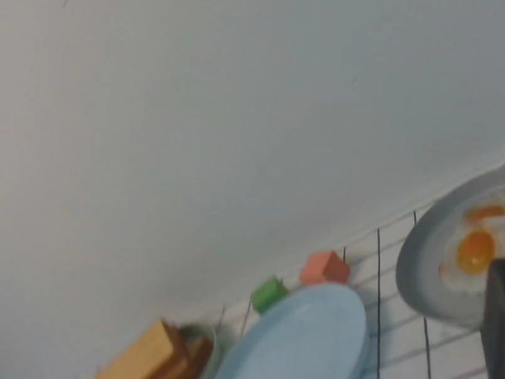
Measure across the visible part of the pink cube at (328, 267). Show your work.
Actual size ≈ 5.1 cm
Opposite edges: (302, 269), (349, 266)
Size in the image = sqrt((349 - 302)^2 + (269 - 266)^2) = 47 px
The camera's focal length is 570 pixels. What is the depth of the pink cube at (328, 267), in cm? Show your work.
Depth = focal length * actual size / size in the image = 570 * 5.1 / 47 = 61.9 cm
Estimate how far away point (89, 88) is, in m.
0.617
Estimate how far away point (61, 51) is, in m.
0.597
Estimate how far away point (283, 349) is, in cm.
59.2
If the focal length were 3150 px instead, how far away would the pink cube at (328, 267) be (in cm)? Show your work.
Depth = focal length * actual size / size in the image = 3150 * 5.1 / 47 = 341.8 cm
